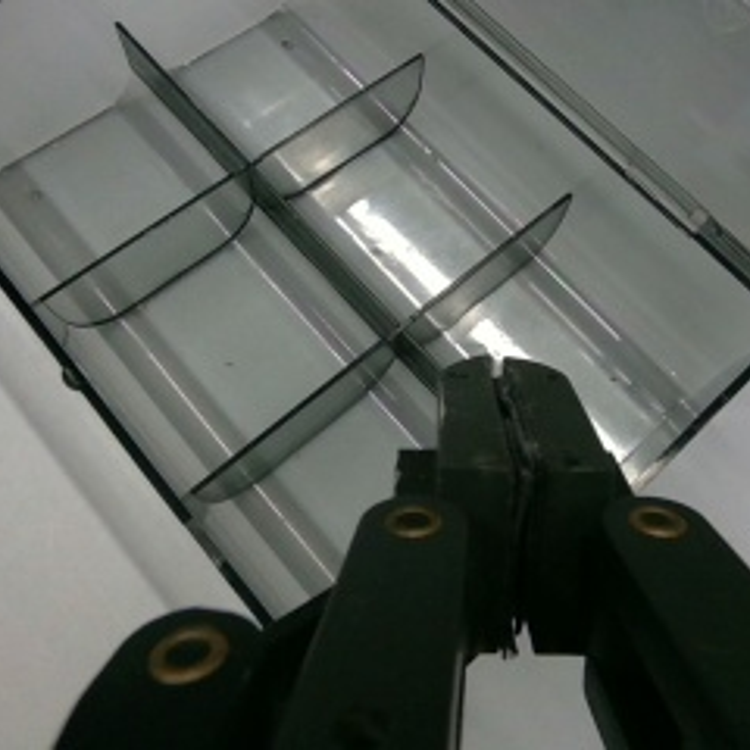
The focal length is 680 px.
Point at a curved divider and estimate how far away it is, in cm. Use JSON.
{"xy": [198, 226], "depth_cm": 17.8}
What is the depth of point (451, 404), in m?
0.094
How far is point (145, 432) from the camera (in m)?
0.173
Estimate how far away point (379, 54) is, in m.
0.219
